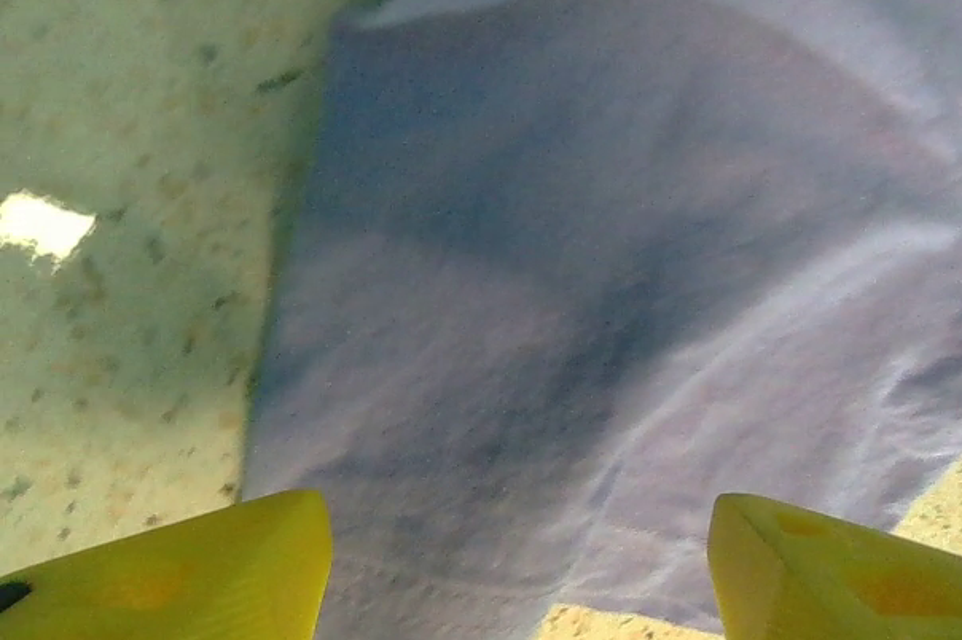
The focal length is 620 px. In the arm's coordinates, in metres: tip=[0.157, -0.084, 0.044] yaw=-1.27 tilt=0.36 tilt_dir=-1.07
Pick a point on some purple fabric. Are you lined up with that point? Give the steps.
Purple fabric: pixel (637, 314)
Going straight down, the gripper lands at: (457, 403)
Gap right in the image ≈ 0.037 m
Gap up in the image ≈ 0.015 m
Image right, in the arm's axes = (cos(yaw), sin(yaw)) = (cos(-1.27), sin(-1.27)) = (0.296, -0.955)
Image up, in the arm's axes = (-sin(yaw), cos(yaw)) = (0.955, 0.296)
Move = gap right × image right + gap up × image up = 0.037 × (0.296, -0.955) + 0.015 × (0.955, 0.296) = (0.025, -0.031) m
Target = tip + move = (0.157, -0.084) + (0.025, -0.031) = (0.182, -0.115) m
Distance to move = √(0.025² + (-0.031)²) = 0.040 m
Lined up (within 0.02 m)? 0.040 ≥ 0.02, so no
